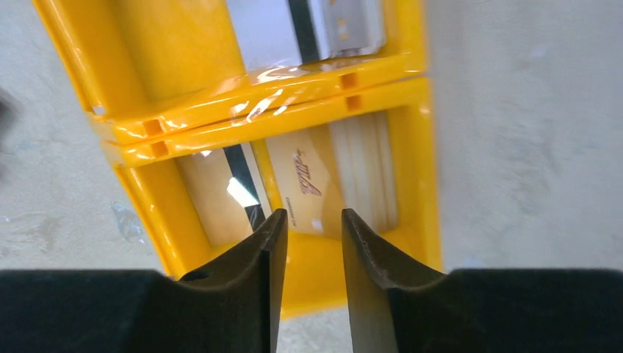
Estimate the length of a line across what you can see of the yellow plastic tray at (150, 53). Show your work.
True size: about 17.0 cm
Edge pixels: (69, 72), (422, 72)
Size in pixels = 422 - 69 = 353 px
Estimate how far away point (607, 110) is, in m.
0.227
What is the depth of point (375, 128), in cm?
18.6
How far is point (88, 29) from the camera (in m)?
0.162
